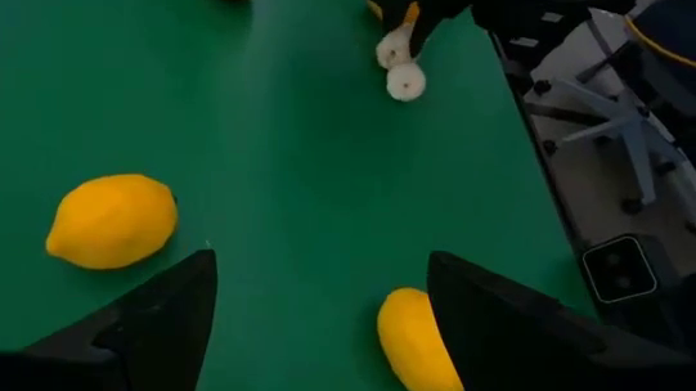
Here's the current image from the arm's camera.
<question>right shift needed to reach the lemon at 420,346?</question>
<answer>Yes.</answer>
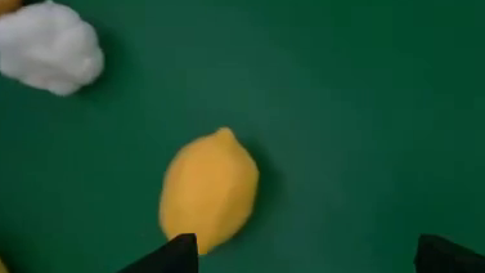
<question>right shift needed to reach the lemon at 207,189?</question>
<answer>No.</answer>
